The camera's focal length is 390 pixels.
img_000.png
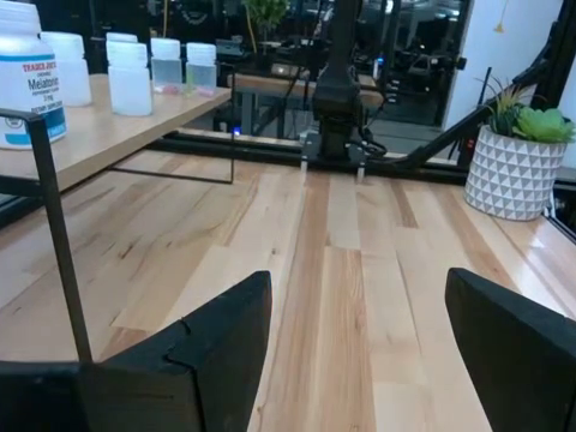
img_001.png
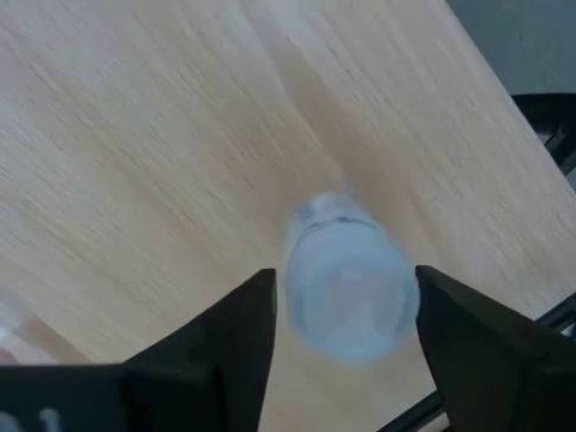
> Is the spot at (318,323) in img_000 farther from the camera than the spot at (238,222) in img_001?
yes
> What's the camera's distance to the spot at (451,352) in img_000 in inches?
12.5
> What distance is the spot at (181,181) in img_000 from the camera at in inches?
24.9
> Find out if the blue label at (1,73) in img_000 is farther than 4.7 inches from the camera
yes
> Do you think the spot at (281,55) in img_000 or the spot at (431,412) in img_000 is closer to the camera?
spot at (431,412) in img_000
